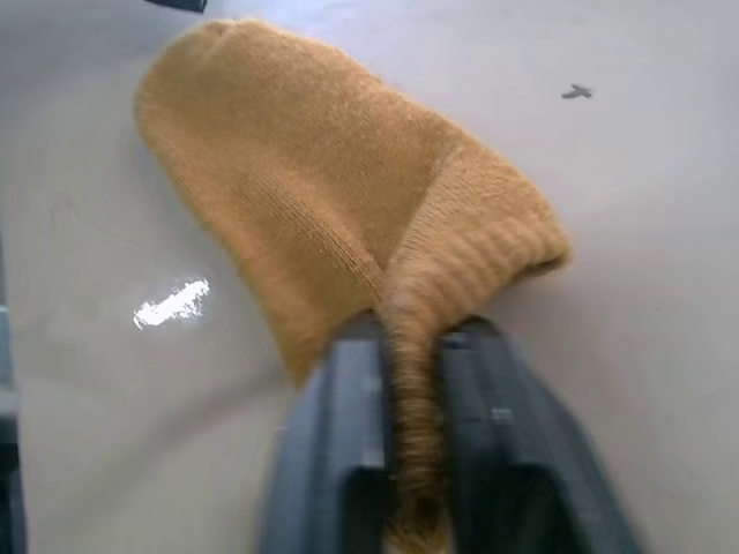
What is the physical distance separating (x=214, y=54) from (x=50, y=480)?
0.430 feet

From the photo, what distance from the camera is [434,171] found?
110 mm

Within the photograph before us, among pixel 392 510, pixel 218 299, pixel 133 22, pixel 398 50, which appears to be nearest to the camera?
pixel 392 510

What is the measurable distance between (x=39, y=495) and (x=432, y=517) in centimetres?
9.5

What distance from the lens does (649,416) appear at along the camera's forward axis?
3.48 inches

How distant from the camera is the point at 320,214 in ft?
0.38

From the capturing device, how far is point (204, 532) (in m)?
0.09

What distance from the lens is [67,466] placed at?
108mm

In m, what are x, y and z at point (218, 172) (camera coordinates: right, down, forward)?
(-0.043, -0.031, 0.135)

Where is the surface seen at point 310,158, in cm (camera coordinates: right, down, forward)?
(-1.4, -3.3, 12.7)

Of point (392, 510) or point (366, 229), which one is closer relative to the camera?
point (392, 510)

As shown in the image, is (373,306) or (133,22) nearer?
(373,306)

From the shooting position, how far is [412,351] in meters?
0.07

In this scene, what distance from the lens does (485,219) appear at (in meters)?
0.09

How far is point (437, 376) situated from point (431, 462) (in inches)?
0.51

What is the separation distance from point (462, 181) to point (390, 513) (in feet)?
0.23

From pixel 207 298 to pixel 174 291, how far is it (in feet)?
0.04

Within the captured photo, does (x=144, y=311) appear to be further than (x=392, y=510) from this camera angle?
Yes

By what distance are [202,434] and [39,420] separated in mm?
48

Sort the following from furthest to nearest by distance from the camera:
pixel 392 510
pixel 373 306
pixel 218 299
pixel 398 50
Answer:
pixel 398 50, pixel 218 299, pixel 373 306, pixel 392 510

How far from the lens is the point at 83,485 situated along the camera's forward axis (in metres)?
0.10

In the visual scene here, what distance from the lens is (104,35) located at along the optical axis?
0.21 metres

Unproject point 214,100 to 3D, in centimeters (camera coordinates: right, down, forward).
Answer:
(-4.8, -5.7, 14.7)
